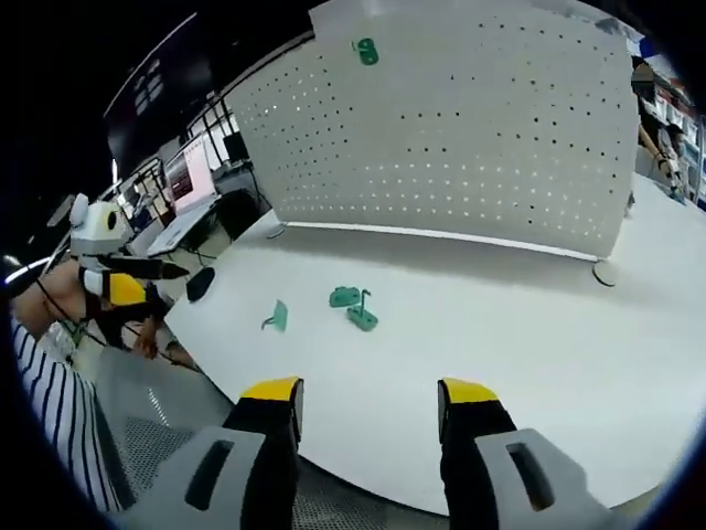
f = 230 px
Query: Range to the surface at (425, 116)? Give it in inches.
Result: About 10.0 inches
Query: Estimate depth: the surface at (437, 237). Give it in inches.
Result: About 15.0 inches
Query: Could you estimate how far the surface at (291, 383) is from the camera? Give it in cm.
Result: About 9.5 centimetres
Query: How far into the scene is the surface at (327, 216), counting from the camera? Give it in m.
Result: About 0.476 metres
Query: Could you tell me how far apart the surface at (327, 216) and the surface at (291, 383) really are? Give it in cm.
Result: About 41.9 centimetres
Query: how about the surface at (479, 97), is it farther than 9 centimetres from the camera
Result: Yes
